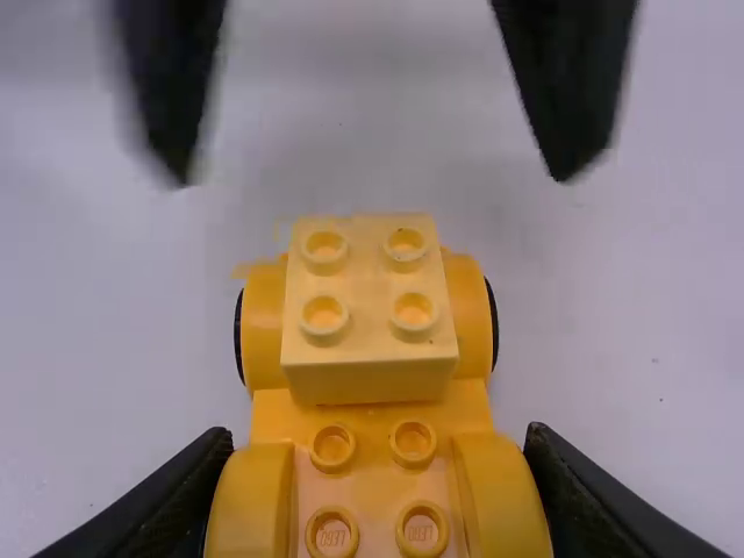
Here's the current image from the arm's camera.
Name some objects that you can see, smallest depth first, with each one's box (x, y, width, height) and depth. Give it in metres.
- yellow toy car: [205, 214, 346, 344]; 0.086 m
- yellow toy brick: [280, 214, 179, 191]; 0.090 m

